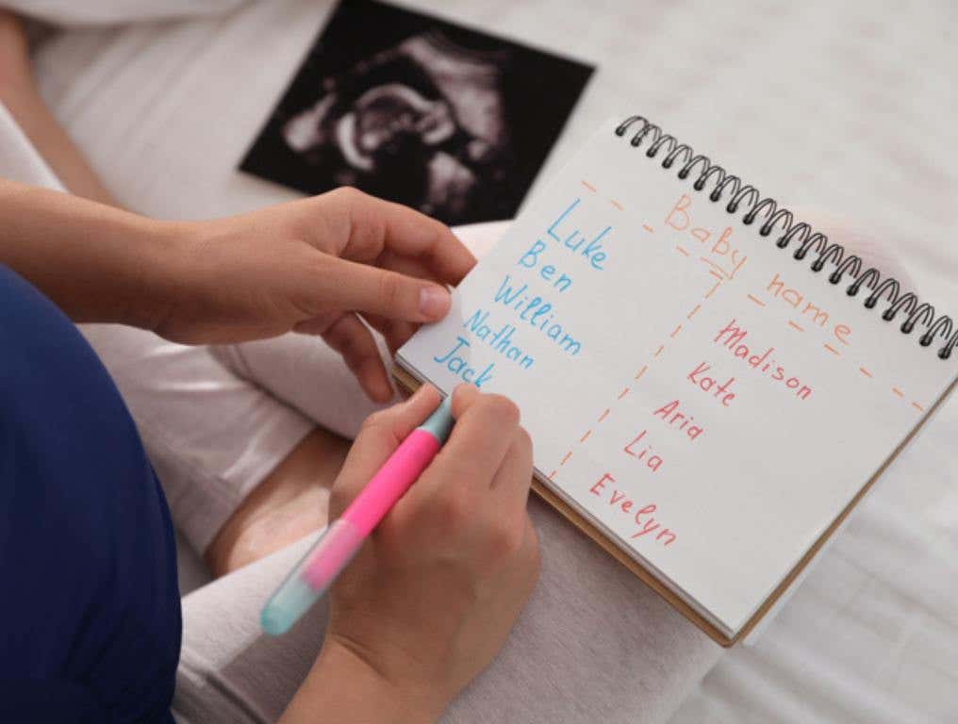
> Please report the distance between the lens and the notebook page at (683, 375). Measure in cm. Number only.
53.1
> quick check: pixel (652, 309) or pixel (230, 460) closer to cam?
pixel (652, 309)
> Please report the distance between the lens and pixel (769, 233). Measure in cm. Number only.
54.5
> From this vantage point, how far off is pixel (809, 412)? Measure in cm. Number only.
52.0
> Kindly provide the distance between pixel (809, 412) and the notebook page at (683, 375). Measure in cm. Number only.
5.3
